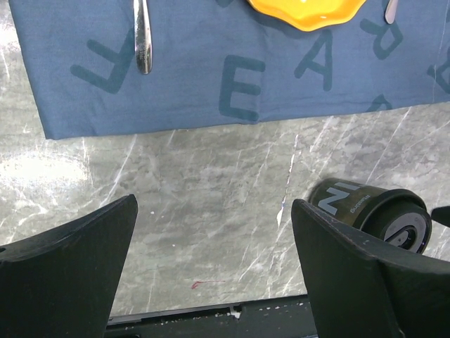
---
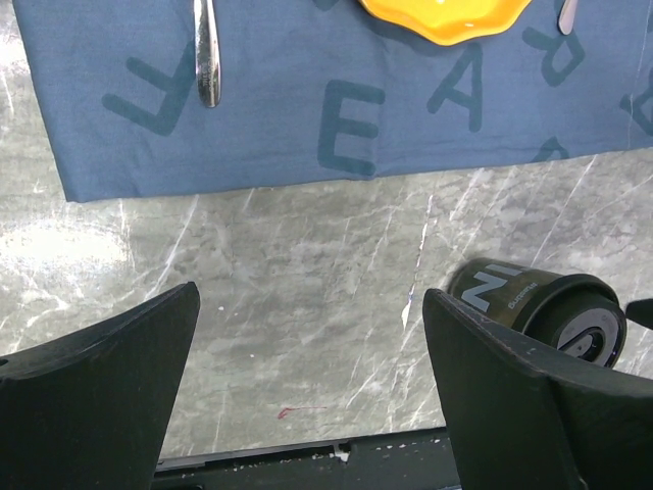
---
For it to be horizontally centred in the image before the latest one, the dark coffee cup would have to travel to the left.
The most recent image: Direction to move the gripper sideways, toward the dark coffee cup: right.
